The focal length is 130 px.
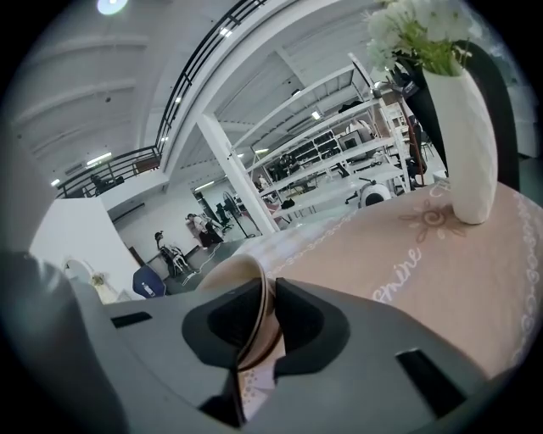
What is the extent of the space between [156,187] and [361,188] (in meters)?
4.796

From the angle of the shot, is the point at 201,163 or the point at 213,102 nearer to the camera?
the point at 213,102

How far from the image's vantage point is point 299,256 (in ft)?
0.795

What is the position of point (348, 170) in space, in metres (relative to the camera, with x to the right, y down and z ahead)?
(1.346, -0.765, 1.936)

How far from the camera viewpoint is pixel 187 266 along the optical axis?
309.4cm

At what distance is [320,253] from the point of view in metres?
0.216

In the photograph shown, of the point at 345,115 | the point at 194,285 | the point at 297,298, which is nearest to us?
the point at 297,298

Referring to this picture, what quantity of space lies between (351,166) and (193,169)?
4.803 m

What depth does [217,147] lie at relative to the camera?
5.833ft

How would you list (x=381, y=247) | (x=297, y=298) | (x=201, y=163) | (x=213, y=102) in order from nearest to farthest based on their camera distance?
(x=297, y=298)
(x=381, y=247)
(x=213, y=102)
(x=201, y=163)

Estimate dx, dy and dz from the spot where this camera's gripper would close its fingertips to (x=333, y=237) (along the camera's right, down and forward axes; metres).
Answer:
(0.132, -0.009, 0.126)

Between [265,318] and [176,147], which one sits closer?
[265,318]

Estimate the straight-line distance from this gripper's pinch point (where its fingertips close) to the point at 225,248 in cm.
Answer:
321.3

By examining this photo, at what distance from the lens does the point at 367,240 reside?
0.176 m

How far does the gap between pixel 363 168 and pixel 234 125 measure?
309.2cm

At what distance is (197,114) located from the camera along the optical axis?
162.7 cm

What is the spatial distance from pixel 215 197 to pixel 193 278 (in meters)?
4.093

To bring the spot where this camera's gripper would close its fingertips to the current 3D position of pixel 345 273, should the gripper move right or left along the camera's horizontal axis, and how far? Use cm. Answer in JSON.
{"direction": "right", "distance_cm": 11.1}

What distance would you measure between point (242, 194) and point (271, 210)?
0.584m

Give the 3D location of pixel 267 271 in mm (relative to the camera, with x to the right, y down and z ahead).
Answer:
(-4, 115, 249)

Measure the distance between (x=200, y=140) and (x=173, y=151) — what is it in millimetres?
733

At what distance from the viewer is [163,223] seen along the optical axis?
3.717 m

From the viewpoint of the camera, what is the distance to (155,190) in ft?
10.803

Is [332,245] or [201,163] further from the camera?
[201,163]

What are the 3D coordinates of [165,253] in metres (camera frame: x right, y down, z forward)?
(-2.649, 0.965, 2.681)

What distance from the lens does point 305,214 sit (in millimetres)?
3084

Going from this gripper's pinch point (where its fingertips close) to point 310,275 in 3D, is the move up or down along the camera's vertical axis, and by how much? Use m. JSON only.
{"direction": "down", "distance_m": 0.042}
